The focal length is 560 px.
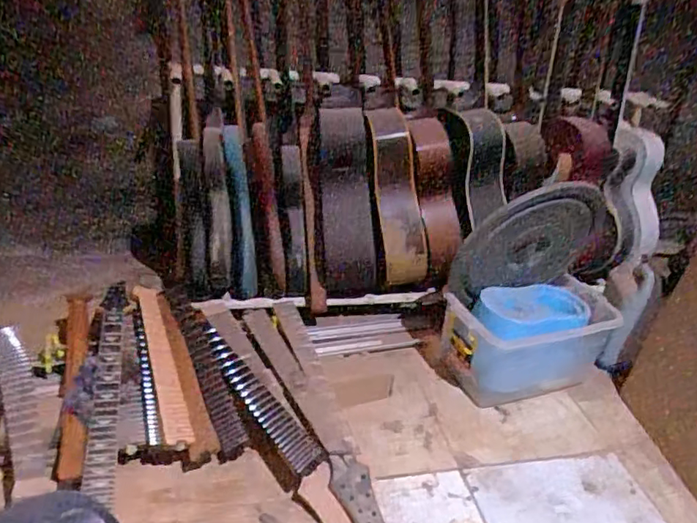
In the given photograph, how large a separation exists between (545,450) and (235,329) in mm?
803

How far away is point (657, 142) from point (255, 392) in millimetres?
1406

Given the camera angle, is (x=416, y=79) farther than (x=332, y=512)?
Yes

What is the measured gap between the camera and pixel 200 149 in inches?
57.55

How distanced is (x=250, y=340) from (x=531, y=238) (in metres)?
0.73

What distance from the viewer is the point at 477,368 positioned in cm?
138.7

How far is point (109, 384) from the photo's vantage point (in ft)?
3.78

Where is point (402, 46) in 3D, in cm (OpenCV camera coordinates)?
(12.8, -51.1, 132.6)

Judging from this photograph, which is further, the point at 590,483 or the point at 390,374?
the point at 390,374

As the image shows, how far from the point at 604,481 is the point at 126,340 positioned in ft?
3.65

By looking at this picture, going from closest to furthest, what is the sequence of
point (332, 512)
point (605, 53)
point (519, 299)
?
1. point (332, 512)
2. point (519, 299)
3. point (605, 53)

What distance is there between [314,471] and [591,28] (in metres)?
1.35

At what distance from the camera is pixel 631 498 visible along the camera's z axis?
1.20m

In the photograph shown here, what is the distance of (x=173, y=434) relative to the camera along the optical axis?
1090 millimetres

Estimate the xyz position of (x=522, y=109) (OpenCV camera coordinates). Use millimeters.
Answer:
(503, -440, 1613)

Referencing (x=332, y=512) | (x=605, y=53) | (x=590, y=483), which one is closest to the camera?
(x=332, y=512)

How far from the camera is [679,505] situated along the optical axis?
118.2 cm

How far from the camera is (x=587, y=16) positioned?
4.907 ft

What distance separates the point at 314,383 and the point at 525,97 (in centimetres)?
99.0

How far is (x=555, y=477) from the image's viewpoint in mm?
1224

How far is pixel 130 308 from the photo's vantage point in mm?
1346

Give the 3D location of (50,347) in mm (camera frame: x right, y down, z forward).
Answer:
(-674, 194, 1259)

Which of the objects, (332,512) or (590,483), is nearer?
(332,512)
